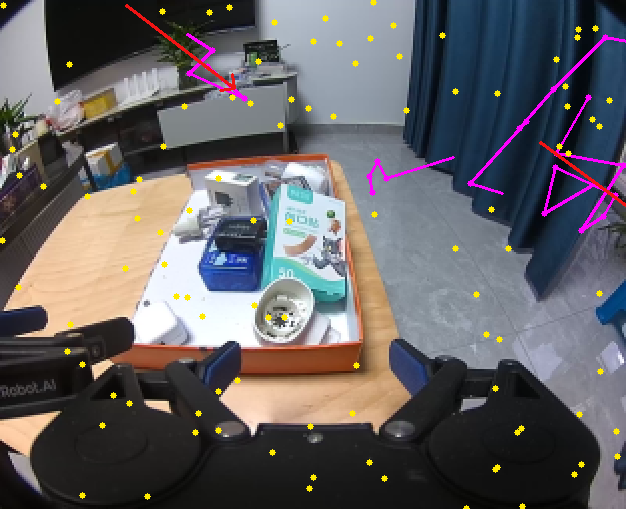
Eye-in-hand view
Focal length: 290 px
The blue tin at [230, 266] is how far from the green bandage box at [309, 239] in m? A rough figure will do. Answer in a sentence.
It's about 0.09 m.
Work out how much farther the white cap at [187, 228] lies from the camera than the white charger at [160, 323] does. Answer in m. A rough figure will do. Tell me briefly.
Something like 0.12 m.
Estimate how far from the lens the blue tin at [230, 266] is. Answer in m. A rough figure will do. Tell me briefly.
Estimated at 0.29 m.
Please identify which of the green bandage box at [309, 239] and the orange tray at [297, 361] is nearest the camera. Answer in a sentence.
It's the orange tray.
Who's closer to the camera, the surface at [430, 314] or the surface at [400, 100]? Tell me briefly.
Looks like the surface at [430, 314].
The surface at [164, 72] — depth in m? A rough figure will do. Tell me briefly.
Around 1.23 m.
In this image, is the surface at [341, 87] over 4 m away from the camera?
No.
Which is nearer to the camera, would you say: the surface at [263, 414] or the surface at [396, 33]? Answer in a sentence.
The closer one is the surface at [263, 414].
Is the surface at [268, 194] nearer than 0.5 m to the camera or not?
Yes.
